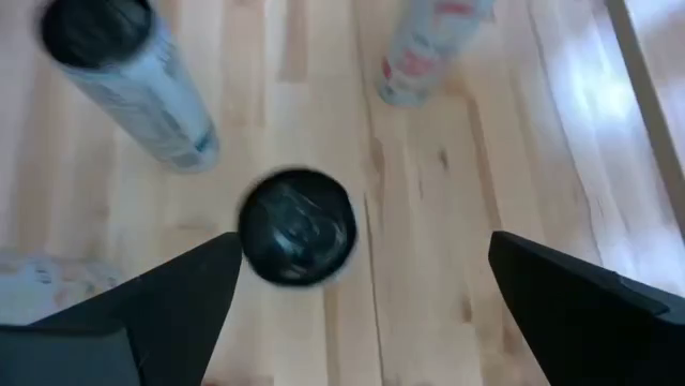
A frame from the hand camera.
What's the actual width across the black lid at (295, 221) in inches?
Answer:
It measures about 2 in.
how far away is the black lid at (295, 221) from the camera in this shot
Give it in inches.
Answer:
The depth is 6 in.
